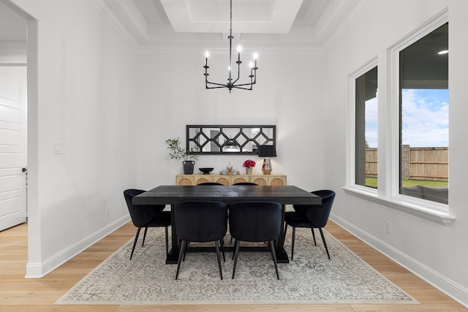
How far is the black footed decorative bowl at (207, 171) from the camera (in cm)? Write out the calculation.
Edges: (198, 168), (213, 168)
Actual span ≈ 29.3 cm
Span in the image = 213 − 198 = 15 px
Focal length ≈ 250 px
Depth = focal length × actual span / span in the image = 250 × 29.3 / 15 = 488.3 cm
